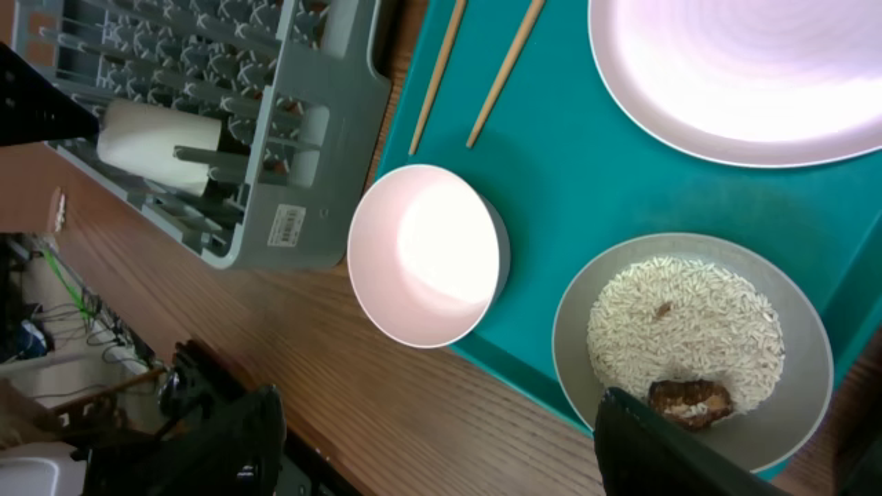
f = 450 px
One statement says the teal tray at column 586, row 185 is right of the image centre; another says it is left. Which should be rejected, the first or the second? the second
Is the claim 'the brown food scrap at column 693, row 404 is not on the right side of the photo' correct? no
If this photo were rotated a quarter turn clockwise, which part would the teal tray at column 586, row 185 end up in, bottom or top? bottom
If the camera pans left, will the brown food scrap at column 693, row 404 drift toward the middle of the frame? no
